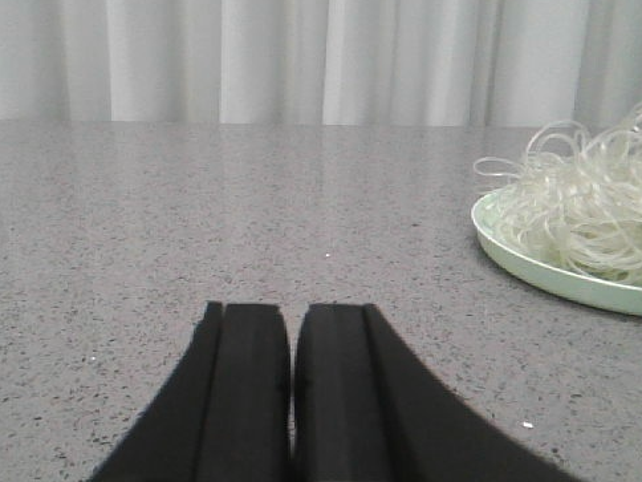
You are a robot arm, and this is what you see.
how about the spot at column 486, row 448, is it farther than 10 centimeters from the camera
No.

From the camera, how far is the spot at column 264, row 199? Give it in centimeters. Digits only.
52.1

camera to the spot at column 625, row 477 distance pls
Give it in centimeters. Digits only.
24.5

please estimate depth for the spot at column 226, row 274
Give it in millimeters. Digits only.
392

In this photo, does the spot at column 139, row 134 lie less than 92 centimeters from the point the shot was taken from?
Yes.

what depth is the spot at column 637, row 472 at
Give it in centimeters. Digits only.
24.8

